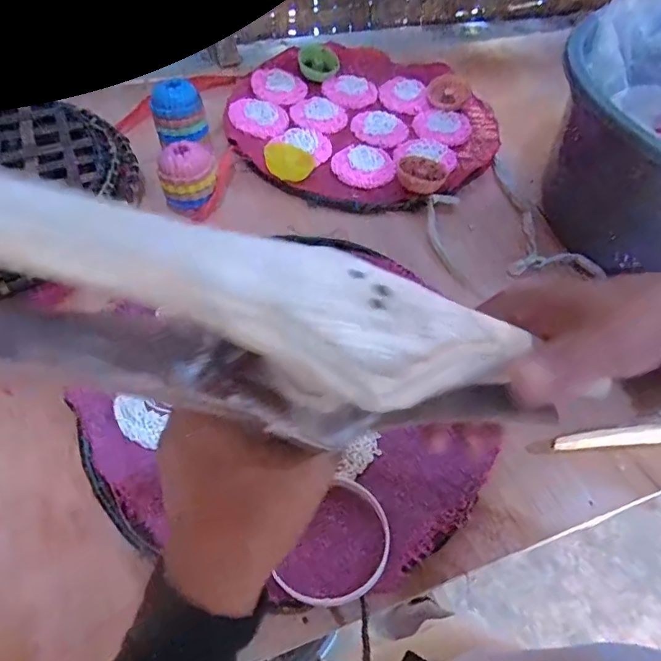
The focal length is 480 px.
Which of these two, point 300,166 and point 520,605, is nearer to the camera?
point 300,166

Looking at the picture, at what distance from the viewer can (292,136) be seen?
62.4 centimetres

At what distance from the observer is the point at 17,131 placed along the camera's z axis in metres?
0.56

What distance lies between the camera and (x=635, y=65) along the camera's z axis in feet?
1.95

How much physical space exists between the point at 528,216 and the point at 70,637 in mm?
606

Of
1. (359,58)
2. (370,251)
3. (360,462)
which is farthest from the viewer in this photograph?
(359,58)

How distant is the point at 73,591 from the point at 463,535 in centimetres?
28.9

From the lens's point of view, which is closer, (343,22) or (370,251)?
(370,251)

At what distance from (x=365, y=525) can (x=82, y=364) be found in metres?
0.27

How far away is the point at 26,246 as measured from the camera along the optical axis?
0.13m

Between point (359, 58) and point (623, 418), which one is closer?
point (623, 418)

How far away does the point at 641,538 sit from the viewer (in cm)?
122.0

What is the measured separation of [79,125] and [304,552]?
0.54m

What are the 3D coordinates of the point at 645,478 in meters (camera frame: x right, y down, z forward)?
(0.271, 0.127, 0.413)

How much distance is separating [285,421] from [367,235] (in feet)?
1.32

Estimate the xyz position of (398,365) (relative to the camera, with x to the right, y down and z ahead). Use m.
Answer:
(0.023, 0.012, 0.164)

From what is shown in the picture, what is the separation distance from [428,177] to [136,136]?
0.37 metres

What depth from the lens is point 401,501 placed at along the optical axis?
372 millimetres

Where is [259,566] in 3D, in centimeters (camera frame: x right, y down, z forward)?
(-2.9, 9.5, 19.4)

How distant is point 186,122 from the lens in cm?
56.7

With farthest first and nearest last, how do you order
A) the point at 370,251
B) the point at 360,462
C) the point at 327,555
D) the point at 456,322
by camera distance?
the point at 370,251
the point at 360,462
the point at 327,555
the point at 456,322

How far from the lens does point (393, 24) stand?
0.95m

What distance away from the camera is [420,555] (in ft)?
1.11
